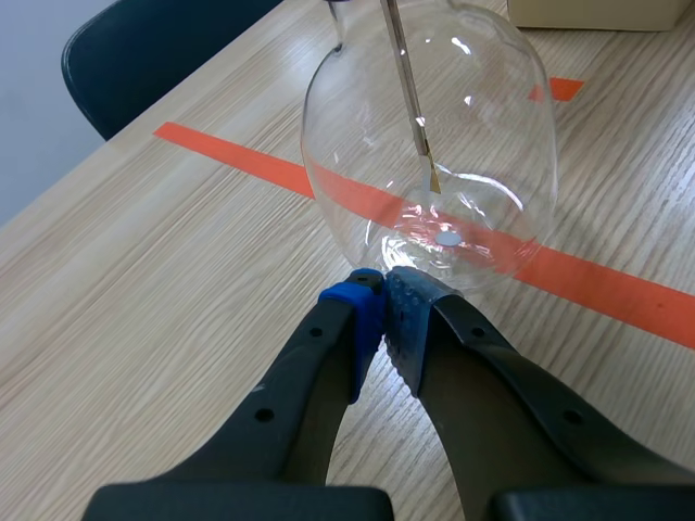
Prompt: Can you tell how far the spot at pixel (415, 357) is from the camera?
A: 0.108 metres
B: 0.172 metres
Response: A

Prompt: What is the depth separation between the spot at pixel (555, 413) and the spot at pixel (153, 185), the farther of the two?
A: 0.085 metres
B: 0.482 metres
C: 0.152 metres
D: 0.270 metres
Response: D

Prompt: camera to the spot at pixel (597, 201) distance pls
A: 0.183 metres
B: 0.084 metres
C: 0.124 metres
D: 0.057 metres
Response: A

